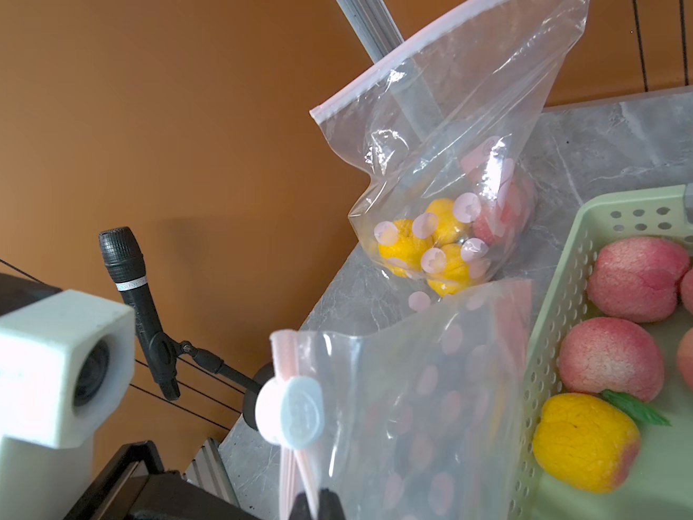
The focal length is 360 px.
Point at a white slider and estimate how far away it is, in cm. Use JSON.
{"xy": [298, 413], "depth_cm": 9.0}
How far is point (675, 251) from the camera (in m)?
0.27
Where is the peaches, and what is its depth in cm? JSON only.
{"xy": [610, 358], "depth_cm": 25.5}
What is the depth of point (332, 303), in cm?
62.8
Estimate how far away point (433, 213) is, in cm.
34.0
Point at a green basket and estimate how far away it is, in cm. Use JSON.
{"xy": [552, 308], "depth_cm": 29.1}
